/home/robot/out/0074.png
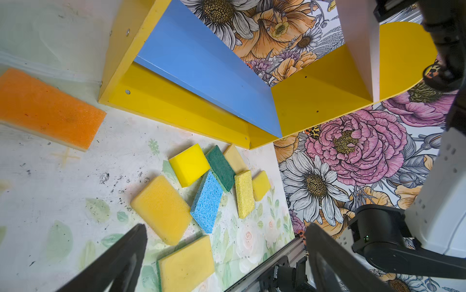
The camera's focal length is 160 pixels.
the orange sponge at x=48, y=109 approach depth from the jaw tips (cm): 16.9
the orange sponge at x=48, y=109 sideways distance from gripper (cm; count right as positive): -25.3
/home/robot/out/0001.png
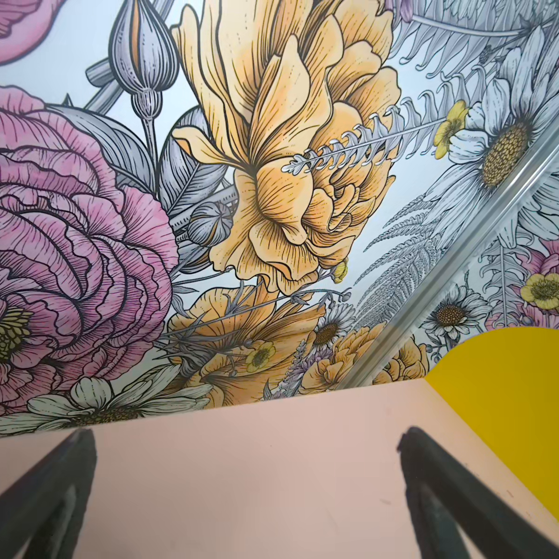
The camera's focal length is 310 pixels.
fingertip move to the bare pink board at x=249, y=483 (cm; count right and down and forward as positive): (0.1, 7.2, 3.4)
